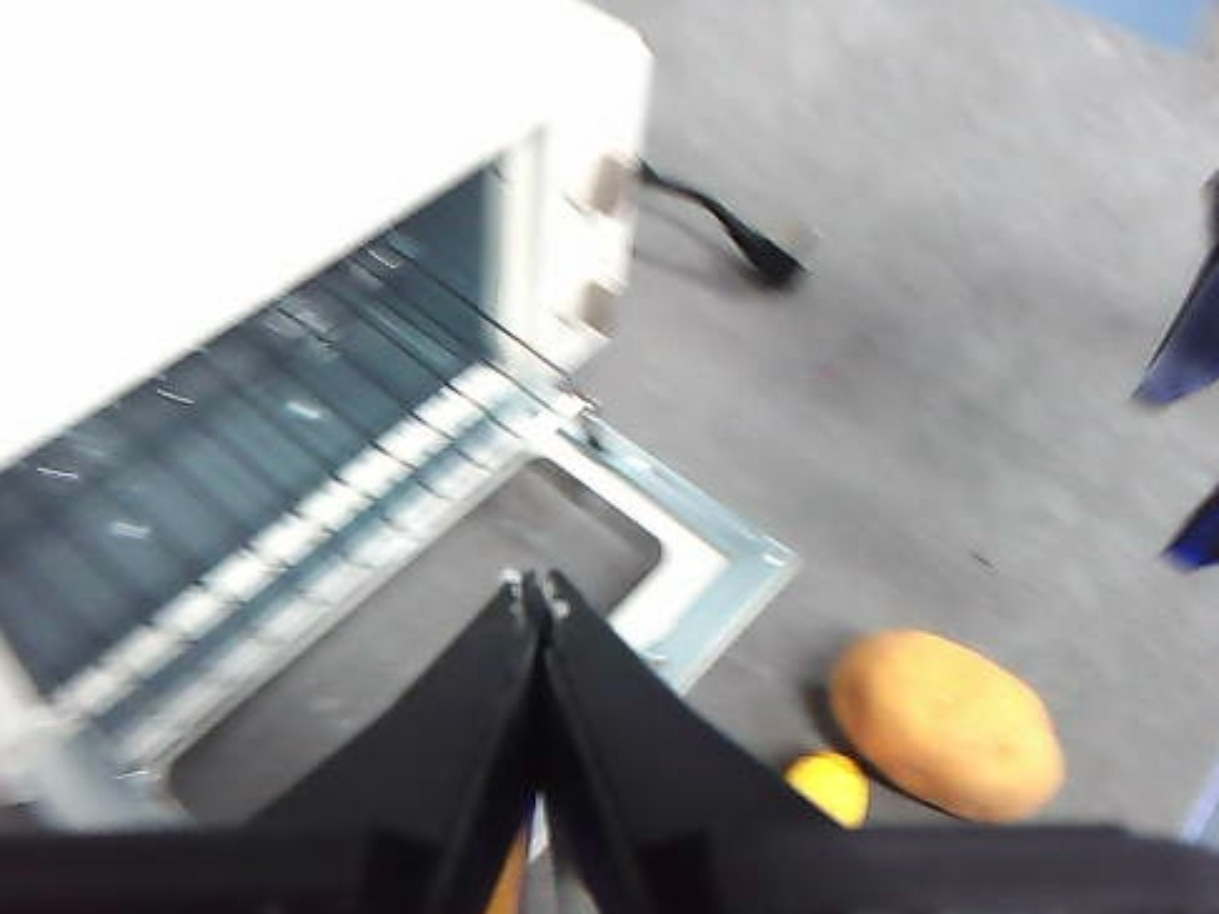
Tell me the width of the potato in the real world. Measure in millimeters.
65 millimeters
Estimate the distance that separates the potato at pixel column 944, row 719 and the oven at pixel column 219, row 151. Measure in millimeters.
359 millimeters
